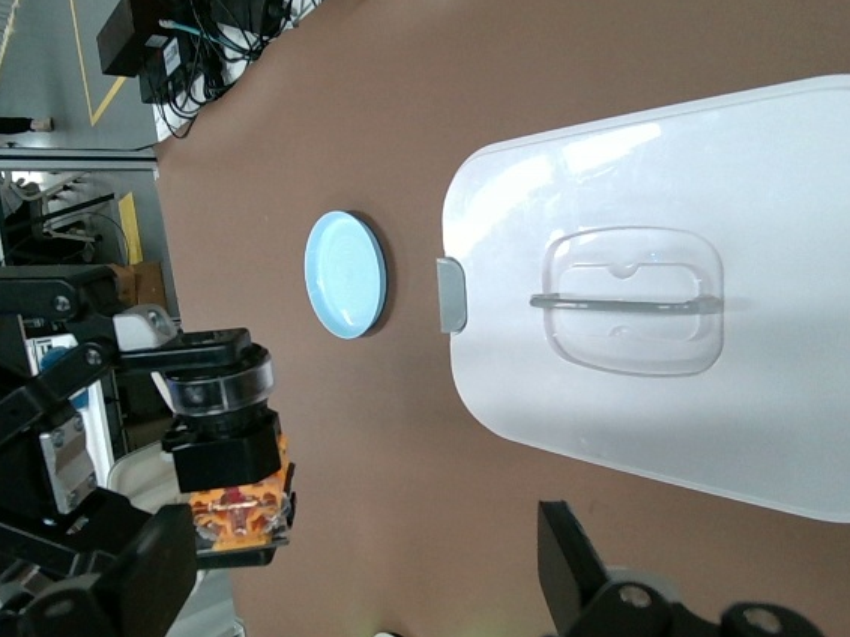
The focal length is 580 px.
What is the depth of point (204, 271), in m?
1.225
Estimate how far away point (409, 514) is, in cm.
82.6
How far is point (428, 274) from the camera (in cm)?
73.1
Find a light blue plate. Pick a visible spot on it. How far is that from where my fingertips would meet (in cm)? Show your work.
Where the fingertips would meet: at (366, 511), depth ≈ 16.4 cm
Light blue plate: at (346, 275), depth ≈ 84.3 cm
Ahead = object depth - fingertip depth = 84.3 - 16.4 = 67.9 cm
Right of the fingertips ≈ -7.4 cm
Down from the fingertips ≈ -9.5 cm
Total distance = √(ahead² + right² + down²) = √(67.9² + (-7.4)² + (-9.5)²) = 69.0 cm
